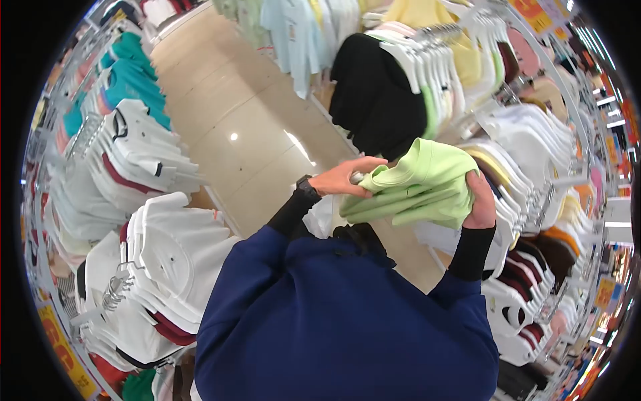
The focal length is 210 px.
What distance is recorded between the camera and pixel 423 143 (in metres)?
0.208

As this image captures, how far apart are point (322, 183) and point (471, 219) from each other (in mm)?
275

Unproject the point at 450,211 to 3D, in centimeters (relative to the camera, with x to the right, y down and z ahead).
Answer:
(15.1, 0.5, 24.0)

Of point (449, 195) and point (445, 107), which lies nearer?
point (449, 195)

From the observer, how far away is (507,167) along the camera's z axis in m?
0.487

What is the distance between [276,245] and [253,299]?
0.137 metres

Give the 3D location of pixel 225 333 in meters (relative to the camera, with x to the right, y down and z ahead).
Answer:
(-0.143, 0.163, 0.200)

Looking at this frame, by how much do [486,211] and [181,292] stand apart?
2.184 feet

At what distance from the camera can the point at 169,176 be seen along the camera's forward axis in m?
0.611

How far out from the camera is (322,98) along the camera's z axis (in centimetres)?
122.5

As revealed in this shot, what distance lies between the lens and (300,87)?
0.948m

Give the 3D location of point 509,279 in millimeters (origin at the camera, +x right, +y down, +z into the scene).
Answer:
(694, 285, 557)

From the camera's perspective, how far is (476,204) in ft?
0.744

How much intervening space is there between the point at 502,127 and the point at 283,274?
29.00 inches

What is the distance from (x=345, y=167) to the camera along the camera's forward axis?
0.407 meters

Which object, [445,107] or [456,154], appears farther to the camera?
[445,107]

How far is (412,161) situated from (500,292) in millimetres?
834

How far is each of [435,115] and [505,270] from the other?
65.8 centimetres

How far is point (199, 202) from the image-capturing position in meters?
1.282

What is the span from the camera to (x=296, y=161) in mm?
1616
